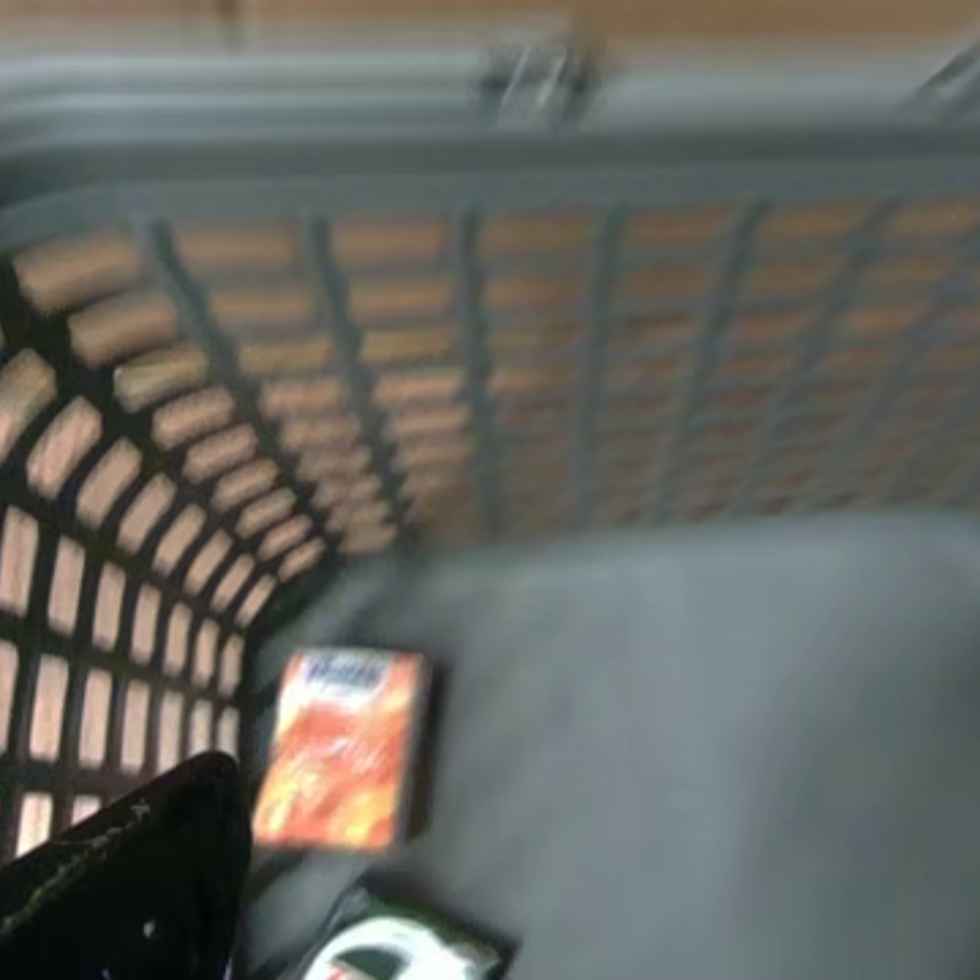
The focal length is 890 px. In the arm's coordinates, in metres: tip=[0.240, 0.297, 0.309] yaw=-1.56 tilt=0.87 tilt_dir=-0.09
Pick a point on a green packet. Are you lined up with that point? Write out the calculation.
Green packet: at (393, 940)
Spot straight below the gripper: (522, 853)
Offset right in the image ≈ -0.046 m
Offset up in the image ≈ -0.031 m
Image right, in the arm's axes = (cos(yaw), sin(yaw)) = (cos(-1.56), sin(-1.56)) = (0.011, -1.000)
Image up, in the arm's axes = (-sin(yaw), cos(yaw)) = (1.000, 0.011)
Move = offset right * image right + offset up * image up = -0.046 * (0.011, -1.000) + (-0.031) * (1.000, 0.011) = (-0.032, 0.046) m
Target = tip + move = (0.240, 0.297) + (-0.032, 0.046) = (0.208, 0.343) m
Distance to move = sqrt((-0.032)^2 + 0.046^2) = 0.056 m
Lined up (within 0.02 m)? 0.056 >= 0.02, so no
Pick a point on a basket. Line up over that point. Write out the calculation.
Basket: at (246, 338)
Spot straight below the gripper: (522, 853)
Offset right in the image ≈ -0.086 m
Offset up in the image ≈ 0.125 m
Image right, in the arm's axes = (cos(yaw), sin(yaw)) = (cos(-1.56), sin(-1.56)) = (0.011, -1.000)
Image up, in the arm's axes = (-sin(yaw), cos(yaw)) = (1.000, 0.011)
Move = offset right * image right + offset up * image up = -0.086 * (0.011, -1.000) + 0.125 * (1.000, 0.011) = (0.124, 0.087) m
Target = tip + move = (0.240, 0.297) + (0.124, 0.087) = (0.364, 0.384) m
Distance to move = sqrt(0.124^2 + 0.087^2) = 0.151 m
Lined up to begin with (within 0.02 m)? 0.151 >= 0.02, so no
